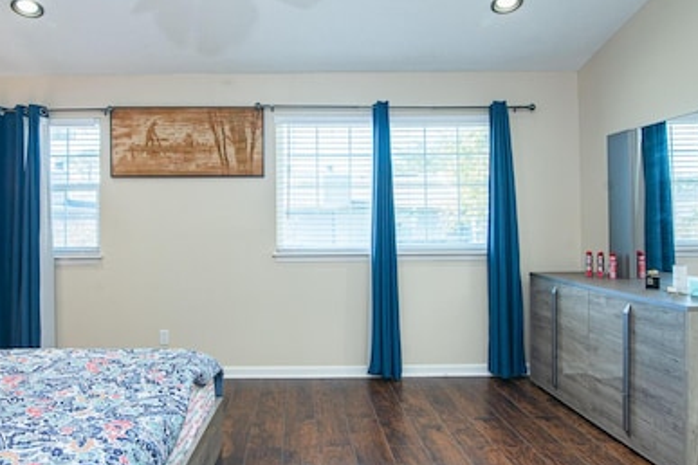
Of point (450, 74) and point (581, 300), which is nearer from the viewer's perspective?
point (581, 300)

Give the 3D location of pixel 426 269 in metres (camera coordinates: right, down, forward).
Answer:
(0.61, 0.30, 4.10)

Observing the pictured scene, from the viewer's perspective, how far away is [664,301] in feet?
8.62

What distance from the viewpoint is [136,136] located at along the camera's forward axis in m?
3.78

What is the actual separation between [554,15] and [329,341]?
2.88 metres

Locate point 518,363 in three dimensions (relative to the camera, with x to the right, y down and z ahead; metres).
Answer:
(1.31, 1.02, 4.02)

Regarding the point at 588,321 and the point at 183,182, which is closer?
the point at 588,321

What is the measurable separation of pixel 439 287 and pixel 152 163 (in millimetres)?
2536

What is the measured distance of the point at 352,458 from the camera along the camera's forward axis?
265cm

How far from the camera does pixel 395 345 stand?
154 inches

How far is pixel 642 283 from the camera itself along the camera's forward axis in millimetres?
3304

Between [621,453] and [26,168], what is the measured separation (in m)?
4.37

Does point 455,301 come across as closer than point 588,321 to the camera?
No

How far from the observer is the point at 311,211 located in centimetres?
401

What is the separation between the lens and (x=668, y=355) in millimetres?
2607

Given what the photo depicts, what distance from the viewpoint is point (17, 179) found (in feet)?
11.5

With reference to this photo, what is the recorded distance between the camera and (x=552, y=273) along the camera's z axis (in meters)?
4.03

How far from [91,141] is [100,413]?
288 centimetres

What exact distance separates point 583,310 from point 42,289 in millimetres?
3873

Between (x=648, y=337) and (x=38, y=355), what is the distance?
10.3 ft

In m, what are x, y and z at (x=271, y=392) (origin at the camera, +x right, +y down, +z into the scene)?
(-0.59, 1.18, 3.62)
